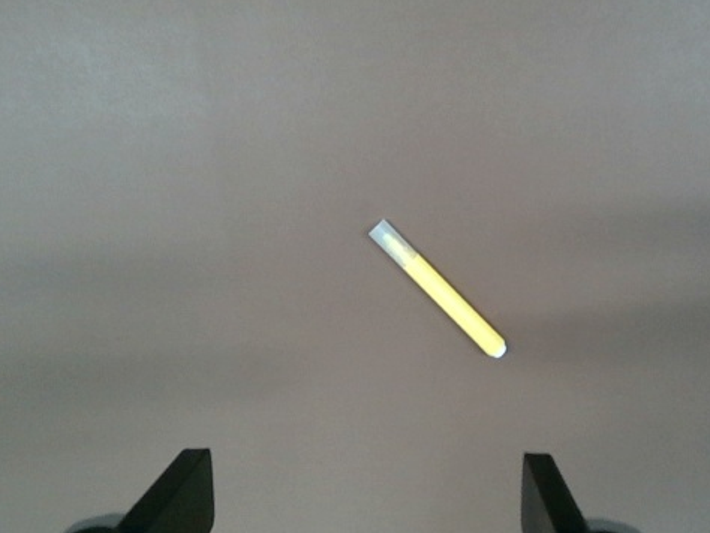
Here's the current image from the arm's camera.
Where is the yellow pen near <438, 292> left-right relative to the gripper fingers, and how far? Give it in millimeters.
33 millimeters to the right

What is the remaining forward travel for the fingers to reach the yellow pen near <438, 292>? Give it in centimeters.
25.5 centimeters

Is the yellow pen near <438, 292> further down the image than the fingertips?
no

